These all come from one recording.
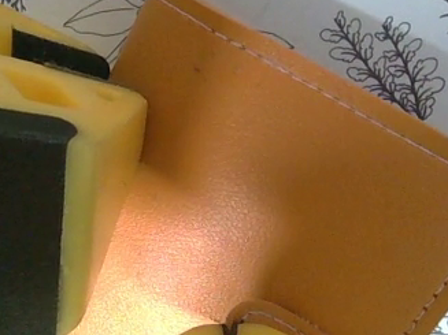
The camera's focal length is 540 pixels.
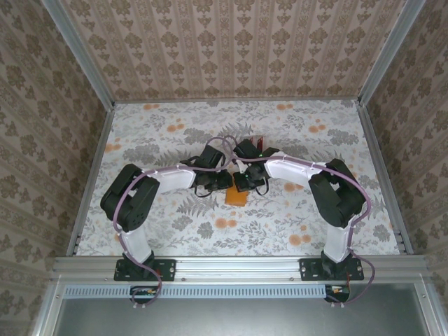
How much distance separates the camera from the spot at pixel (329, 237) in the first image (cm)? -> around 9.3 centimetres
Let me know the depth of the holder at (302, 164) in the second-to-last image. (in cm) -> around 9.2 centimetres
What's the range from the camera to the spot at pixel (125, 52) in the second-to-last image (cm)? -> around 10.0 centimetres
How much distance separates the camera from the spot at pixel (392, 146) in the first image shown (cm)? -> around 8.7 centimetres
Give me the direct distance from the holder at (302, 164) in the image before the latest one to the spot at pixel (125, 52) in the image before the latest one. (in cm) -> around 3.9 centimetres
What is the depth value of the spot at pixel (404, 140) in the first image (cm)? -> around 8.6 centimetres
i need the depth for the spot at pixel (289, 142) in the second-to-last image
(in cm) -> around 9.2 centimetres
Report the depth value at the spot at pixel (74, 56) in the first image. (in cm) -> around 9.9 centimetres
